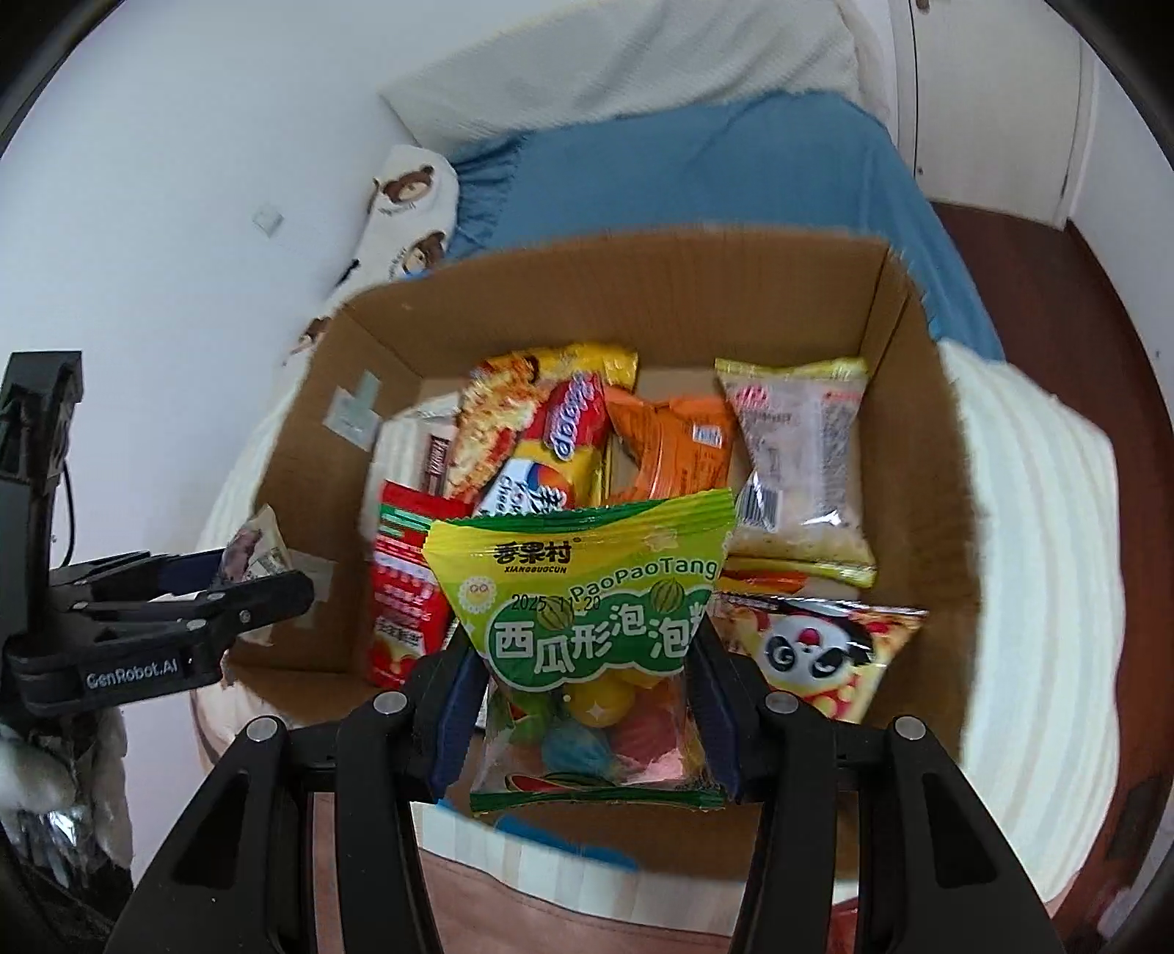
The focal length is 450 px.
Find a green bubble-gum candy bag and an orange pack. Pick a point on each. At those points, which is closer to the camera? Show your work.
Green bubble-gum candy bag: pixel (580, 607), depth ≈ 8.9 cm
Orange pack: pixel (666, 459), depth ≈ 24.0 cm
Compare the depths: 8.9 < 24.0
Closer: green bubble-gum candy bag
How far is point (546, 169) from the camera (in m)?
0.948
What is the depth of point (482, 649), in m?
0.090
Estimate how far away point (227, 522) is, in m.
0.377
